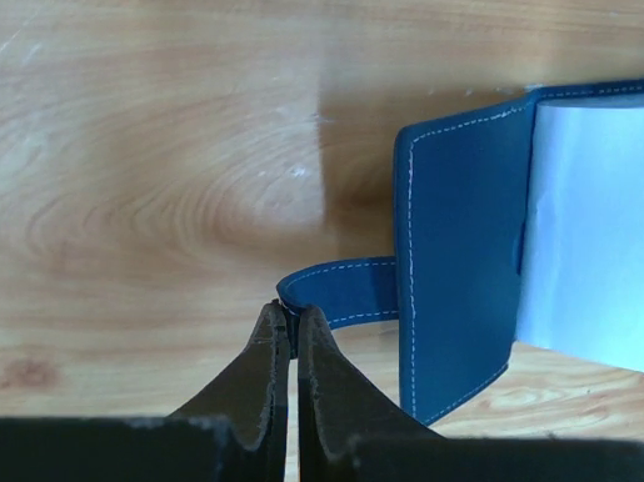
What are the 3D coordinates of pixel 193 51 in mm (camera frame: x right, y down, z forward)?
(-37, -54, 154)

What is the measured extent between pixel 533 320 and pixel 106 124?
0.16 m

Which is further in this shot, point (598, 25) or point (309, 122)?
point (598, 25)

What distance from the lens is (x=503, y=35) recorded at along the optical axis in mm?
184

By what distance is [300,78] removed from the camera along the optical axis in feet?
0.55

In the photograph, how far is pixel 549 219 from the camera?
0.19 m

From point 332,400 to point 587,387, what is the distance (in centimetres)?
22.5

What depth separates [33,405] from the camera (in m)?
0.17

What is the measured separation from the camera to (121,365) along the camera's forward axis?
17.9 centimetres

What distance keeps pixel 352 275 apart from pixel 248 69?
6.9 cm

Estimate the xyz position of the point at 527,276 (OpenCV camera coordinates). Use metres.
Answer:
(0.075, 0.013, 0.201)

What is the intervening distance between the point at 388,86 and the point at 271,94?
39mm

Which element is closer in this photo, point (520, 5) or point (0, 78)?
point (0, 78)

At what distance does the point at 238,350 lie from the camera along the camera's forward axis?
19.2cm

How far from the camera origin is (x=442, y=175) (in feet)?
0.53

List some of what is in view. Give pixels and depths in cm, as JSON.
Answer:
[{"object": "leaves", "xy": [634, 235], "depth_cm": 18.2}]

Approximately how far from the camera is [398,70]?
0.18 meters

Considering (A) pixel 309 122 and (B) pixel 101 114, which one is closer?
(B) pixel 101 114
